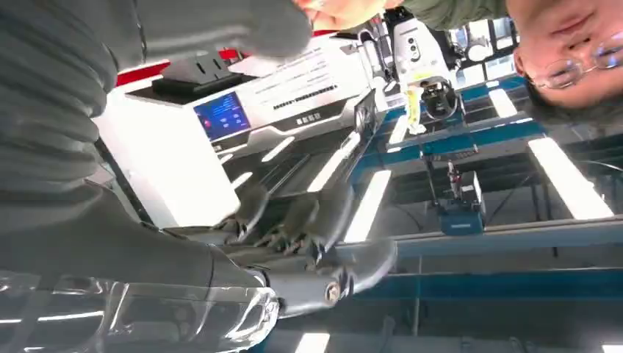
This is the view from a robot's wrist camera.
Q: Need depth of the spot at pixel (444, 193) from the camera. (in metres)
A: 2.2
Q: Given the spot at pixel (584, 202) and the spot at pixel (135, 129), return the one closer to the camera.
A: spot at pixel (584, 202)
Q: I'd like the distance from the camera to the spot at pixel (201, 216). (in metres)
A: 3.7
